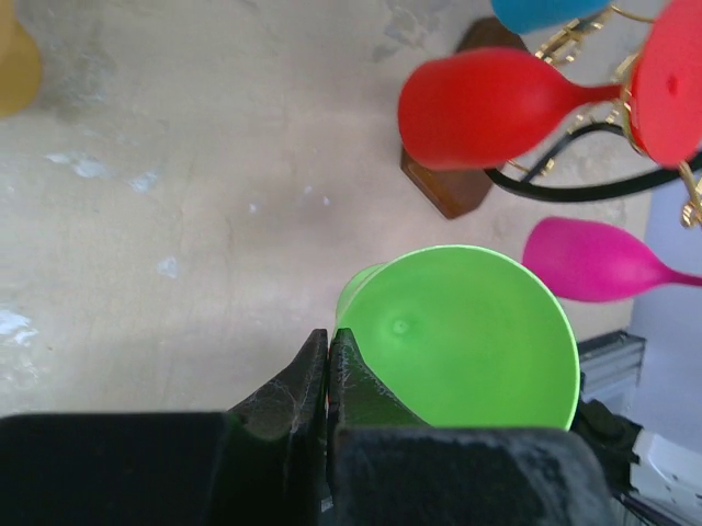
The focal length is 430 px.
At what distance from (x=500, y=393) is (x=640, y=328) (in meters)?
0.79

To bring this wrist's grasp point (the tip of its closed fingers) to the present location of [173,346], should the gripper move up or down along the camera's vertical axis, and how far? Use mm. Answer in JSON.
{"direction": "down", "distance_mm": 43}

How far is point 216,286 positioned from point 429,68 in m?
0.24

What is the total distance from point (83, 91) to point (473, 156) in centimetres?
27.1

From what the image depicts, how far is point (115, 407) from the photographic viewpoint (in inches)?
13.57

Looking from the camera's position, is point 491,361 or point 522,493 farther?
point 491,361

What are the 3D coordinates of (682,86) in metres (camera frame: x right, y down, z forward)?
(0.153, -0.084, 0.197)

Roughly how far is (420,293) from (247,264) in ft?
0.74

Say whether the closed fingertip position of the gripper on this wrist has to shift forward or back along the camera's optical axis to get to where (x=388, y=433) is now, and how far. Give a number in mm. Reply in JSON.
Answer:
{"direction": "back", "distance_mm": 116}

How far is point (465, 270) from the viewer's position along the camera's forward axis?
0.16m

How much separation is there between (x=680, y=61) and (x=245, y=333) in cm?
35.4

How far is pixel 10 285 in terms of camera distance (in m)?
0.29

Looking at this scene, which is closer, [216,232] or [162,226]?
[162,226]

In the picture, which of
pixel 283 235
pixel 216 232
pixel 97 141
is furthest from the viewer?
pixel 283 235

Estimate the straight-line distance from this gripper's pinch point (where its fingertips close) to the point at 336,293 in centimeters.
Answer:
28.4

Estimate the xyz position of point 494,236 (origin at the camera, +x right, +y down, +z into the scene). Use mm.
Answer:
(173, -38, 537)

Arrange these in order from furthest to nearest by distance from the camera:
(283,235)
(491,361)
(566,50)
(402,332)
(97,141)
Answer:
1. (566,50)
2. (283,235)
3. (97,141)
4. (402,332)
5. (491,361)

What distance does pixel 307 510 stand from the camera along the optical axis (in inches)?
2.58

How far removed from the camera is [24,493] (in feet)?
0.10

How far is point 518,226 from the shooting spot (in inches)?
21.93

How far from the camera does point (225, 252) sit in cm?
36.6

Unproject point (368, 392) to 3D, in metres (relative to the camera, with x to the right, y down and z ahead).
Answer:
(0.002, 0.026, 0.088)

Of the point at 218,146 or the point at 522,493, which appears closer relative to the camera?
the point at 522,493

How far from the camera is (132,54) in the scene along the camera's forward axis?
0.30 m

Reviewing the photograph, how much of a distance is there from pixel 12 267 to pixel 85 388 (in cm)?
10.5

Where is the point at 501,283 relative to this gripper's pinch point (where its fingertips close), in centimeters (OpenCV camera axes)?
(6.2, -1.9, 1.0)

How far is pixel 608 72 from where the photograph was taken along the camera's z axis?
23.31 inches
